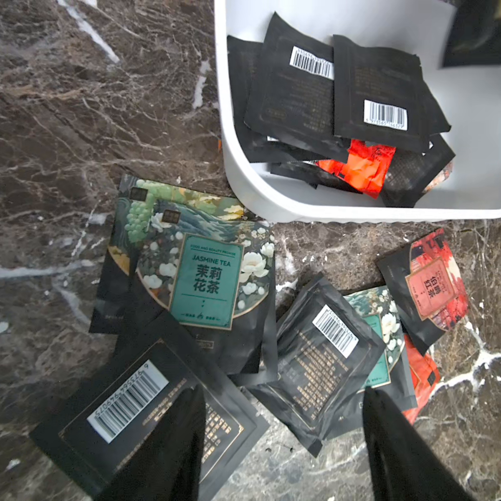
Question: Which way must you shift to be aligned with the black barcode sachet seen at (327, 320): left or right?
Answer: The answer is right.

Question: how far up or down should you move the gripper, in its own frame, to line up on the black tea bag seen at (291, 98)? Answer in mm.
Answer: The up/down offset of the black tea bag seen at (291, 98) from the tool axis, in the gripper's frame, is 84 mm up.

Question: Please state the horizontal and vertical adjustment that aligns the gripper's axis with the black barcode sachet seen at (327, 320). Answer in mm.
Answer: You'd move 27 mm to the right and 53 mm down.

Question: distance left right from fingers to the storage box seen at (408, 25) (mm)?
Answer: Roughly 101 mm to the right.

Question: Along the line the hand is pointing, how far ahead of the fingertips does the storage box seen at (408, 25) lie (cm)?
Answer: About 23.3 cm, forward only.

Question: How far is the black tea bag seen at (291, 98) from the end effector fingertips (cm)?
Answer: approx 17.9 cm

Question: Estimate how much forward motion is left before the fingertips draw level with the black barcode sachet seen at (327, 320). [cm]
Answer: 9.8 cm along the approach axis.

